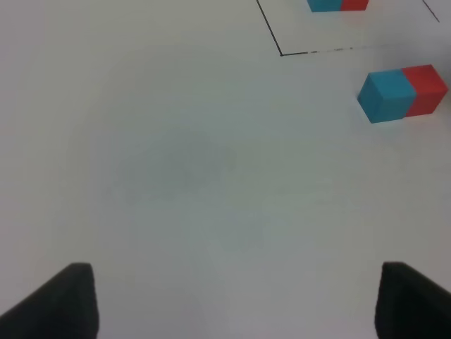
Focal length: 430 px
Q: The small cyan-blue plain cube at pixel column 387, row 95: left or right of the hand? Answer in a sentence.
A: Relative to my fingers, the small cyan-blue plain cube at pixel column 387, row 95 is on my right.
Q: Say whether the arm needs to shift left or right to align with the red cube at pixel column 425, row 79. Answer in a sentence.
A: To grasp the red cube at pixel column 425, row 79, the jaws have to slide right.
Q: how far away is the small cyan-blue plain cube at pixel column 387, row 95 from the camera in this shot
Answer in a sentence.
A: The z-distance from the camera to the small cyan-blue plain cube at pixel column 387, row 95 is 17 inches.
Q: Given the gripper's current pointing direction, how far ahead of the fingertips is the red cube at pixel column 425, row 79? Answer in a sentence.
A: Projected onto the approach axis, the distance from the fingertips to the red cube at pixel column 425, row 79 comes to 14 inches.
